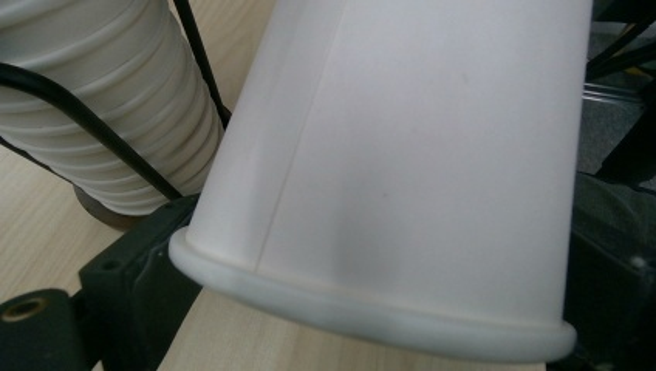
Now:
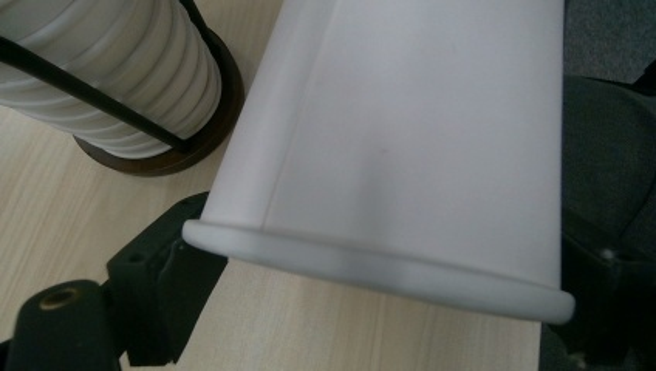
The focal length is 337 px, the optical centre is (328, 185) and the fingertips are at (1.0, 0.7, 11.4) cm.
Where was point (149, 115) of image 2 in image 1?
[159, 169]
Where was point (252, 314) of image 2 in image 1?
out of view
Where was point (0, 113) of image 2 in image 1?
[9, 164]
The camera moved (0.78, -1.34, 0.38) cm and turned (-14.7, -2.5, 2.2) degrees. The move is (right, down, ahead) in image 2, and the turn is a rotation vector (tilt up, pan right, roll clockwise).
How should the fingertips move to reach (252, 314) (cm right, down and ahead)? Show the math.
Same point in image 1: out of view, so can't triangulate
Depth ≈ 18.7 cm
Right of the camera = (x - centre x) × depth / focal length = (252 - 328) × 18.7 / 337 = -4.2 cm
Down from the camera = (y - centre y) × depth / focal length = (314 - 185) × 18.7 / 337 = 7.2 cm
Offset = (right, down, depth) - fingertips = (-4.2, 7.2, 18.7) - (1.0, 0.7, 11.4) = (-5.2, 6.5, 7.3) cm
Between the fingers? no
